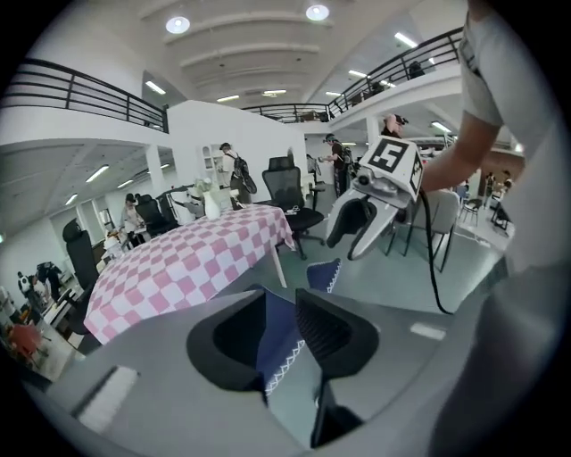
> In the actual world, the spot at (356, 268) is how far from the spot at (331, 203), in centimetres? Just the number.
243.5
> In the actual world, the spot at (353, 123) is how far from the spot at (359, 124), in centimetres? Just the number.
20.9
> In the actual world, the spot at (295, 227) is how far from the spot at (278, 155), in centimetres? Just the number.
274.7
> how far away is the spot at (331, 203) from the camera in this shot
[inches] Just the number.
132.9
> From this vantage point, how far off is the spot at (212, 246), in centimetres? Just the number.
56.1
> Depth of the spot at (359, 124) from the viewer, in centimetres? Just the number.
346.0
